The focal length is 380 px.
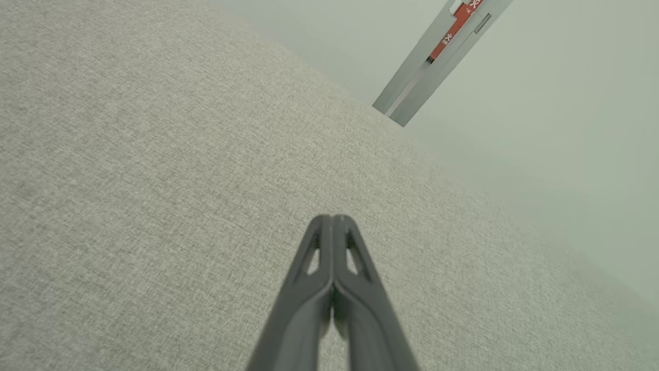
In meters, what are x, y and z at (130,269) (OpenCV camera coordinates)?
(-0.087, 0.036, 0.159)

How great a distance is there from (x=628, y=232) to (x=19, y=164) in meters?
1.019

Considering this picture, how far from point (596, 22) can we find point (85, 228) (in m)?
0.752

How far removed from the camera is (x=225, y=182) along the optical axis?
0.218 m

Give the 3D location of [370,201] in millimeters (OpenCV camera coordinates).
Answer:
(31, 12, 280)

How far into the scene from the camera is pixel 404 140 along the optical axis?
0.412 metres

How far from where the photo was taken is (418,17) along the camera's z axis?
0.650 m

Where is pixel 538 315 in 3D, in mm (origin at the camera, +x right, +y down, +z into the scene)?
(168, 104, 295)

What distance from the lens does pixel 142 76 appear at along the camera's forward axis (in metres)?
0.248

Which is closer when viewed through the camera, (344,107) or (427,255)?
(427,255)

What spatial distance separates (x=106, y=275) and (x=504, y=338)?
0.247 m

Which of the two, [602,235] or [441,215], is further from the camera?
[602,235]

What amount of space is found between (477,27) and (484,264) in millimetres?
490

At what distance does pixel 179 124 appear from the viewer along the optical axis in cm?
23.3

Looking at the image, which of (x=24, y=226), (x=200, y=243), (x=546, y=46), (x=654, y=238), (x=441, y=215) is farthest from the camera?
(x=654, y=238)

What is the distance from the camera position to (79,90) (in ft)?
0.695

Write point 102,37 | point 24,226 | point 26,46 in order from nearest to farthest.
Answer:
1. point 24,226
2. point 26,46
3. point 102,37

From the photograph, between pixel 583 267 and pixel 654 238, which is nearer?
pixel 583 267

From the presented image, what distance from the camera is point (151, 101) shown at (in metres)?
0.235

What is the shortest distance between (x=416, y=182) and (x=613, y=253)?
0.766 metres

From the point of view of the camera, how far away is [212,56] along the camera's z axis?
0.312 metres

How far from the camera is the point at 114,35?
0.267 meters

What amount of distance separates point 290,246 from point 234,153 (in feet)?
0.242
